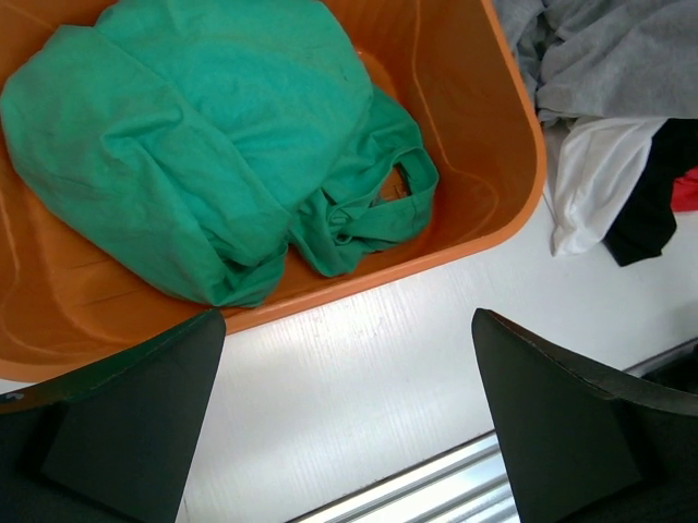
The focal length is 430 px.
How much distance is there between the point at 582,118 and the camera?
471 mm

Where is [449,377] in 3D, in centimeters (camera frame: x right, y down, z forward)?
(9.9, 11.1, 43.4)

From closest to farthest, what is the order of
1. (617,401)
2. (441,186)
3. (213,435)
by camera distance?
(617,401)
(213,435)
(441,186)

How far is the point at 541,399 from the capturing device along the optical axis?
96 mm

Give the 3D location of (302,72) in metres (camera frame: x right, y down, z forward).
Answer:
(-0.041, -0.161, 0.350)

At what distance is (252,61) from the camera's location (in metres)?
0.33

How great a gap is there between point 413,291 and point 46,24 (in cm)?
37.7

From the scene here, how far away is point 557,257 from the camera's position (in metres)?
0.49

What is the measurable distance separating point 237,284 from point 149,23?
0.20 meters

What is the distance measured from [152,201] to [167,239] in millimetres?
29

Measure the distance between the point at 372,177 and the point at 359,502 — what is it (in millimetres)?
300

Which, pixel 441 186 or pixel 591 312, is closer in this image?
pixel 441 186

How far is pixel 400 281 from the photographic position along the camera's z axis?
439mm

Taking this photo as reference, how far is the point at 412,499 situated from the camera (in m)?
0.40

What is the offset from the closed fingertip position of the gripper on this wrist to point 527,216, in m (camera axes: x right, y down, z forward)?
(0.121, -0.053, 0.141)

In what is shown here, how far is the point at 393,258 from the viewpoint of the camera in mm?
412

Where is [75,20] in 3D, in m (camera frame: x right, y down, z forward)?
(-0.209, -0.188, 0.321)

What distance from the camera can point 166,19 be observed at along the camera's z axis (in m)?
0.31

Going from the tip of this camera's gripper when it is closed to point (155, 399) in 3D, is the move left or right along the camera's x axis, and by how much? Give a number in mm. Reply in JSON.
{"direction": "left", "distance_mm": 44}

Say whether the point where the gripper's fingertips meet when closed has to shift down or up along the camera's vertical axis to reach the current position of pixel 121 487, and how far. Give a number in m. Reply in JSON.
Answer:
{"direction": "down", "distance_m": 0.027}

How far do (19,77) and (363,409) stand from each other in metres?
0.39

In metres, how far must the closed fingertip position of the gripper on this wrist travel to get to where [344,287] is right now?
0.10

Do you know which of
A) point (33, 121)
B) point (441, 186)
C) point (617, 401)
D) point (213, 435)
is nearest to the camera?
point (617, 401)

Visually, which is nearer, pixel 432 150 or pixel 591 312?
pixel 432 150

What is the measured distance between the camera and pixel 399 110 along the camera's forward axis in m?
0.42

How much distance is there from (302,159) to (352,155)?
0.07m

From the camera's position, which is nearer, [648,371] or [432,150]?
[432,150]
